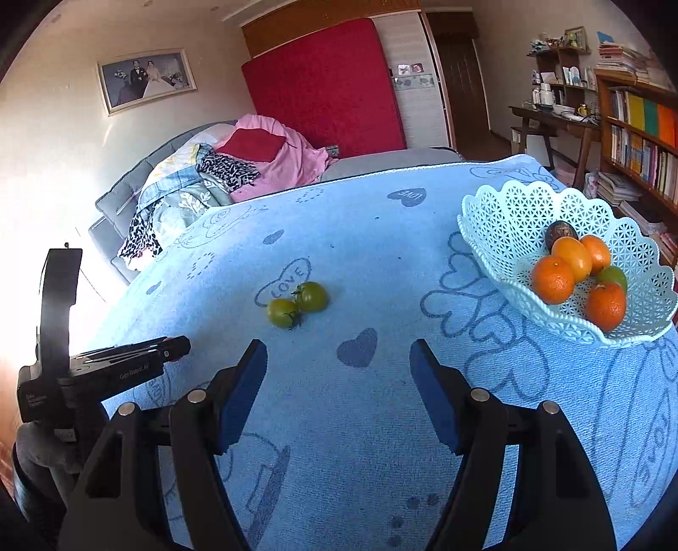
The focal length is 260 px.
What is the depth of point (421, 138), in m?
2.778
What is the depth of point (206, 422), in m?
0.064
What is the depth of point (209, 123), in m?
2.137
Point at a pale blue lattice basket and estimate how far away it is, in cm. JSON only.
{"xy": [504, 224], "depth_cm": 21.7}
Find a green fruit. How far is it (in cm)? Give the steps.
Pixel: (312, 297)
Opposite edges: (295, 302), (326, 292)
Span in the image = √((326 − 295)² + (302 − 292)²) = 33 px
True span ≈ 2.8 cm
Distance from the camera = focal length × true span / span in the image = 260 × 2.8 / 33 = 22.1 cm
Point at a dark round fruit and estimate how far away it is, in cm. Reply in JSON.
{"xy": [554, 230], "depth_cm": 18.4}
